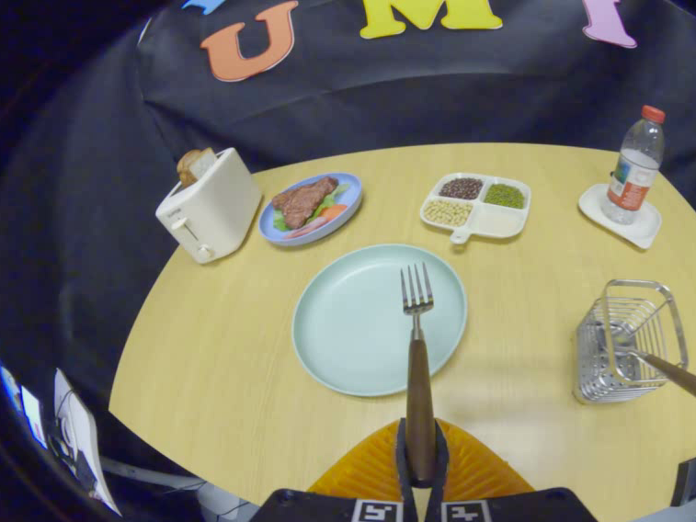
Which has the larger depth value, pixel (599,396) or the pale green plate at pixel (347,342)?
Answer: The pale green plate at pixel (347,342)
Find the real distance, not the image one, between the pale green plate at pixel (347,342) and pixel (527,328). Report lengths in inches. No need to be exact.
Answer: 8 inches
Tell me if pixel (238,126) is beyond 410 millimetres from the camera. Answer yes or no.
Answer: Yes
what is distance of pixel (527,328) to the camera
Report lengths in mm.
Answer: 268 millimetres
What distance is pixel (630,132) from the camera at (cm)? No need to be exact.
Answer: 22 centimetres
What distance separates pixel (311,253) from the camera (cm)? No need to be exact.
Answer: 49 centimetres
